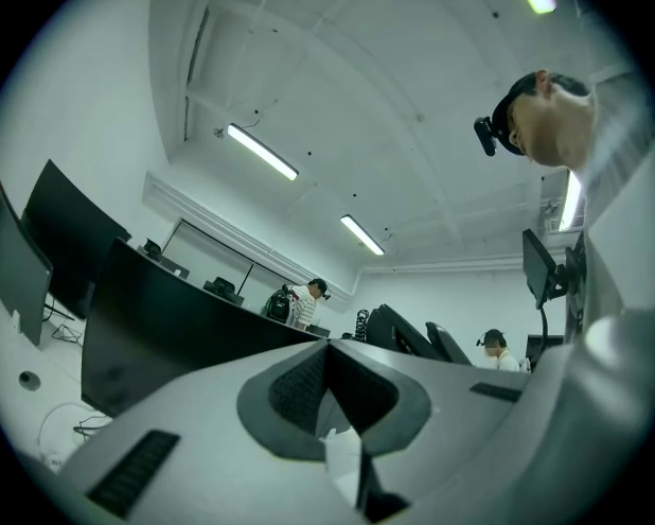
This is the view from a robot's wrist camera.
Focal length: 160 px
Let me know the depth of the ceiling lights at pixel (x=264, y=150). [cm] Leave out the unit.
177.4
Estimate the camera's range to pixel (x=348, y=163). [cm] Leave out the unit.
225.3
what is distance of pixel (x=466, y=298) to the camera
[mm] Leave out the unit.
2361
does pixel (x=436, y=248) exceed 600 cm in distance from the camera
No
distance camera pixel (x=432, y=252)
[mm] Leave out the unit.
3154
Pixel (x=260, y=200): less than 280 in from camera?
Yes
